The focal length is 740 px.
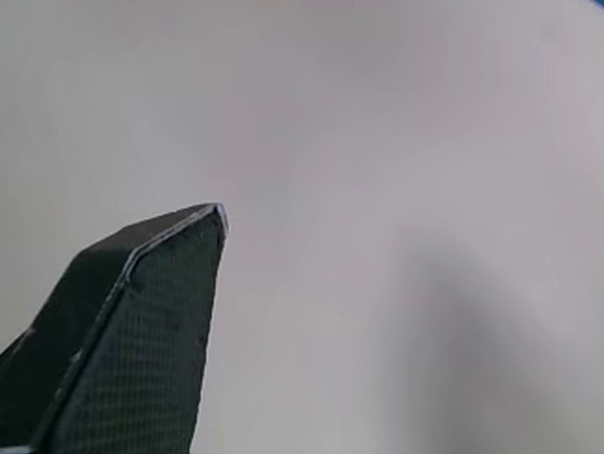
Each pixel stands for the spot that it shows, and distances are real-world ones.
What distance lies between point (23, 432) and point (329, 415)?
0.114m

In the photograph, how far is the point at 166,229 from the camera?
0.275 feet

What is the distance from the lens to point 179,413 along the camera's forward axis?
0.084 metres

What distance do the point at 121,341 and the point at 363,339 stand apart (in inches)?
4.45

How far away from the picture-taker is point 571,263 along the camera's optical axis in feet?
0.588

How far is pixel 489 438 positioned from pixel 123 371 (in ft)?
0.354

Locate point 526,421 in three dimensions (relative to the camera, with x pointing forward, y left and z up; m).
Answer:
(0.157, -0.049, -0.042)

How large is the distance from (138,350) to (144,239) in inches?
0.50

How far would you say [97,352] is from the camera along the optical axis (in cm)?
6.7

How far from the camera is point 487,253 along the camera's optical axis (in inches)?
7.33

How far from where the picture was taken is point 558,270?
178mm

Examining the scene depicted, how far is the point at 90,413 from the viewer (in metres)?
0.065

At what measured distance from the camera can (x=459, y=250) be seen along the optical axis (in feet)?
0.619

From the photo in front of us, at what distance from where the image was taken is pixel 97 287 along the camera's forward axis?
72 mm

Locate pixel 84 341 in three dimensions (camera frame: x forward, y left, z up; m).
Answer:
(0.067, 0.018, -0.010)

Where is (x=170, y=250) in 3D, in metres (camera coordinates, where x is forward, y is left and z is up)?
(0.082, 0.014, -0.002)
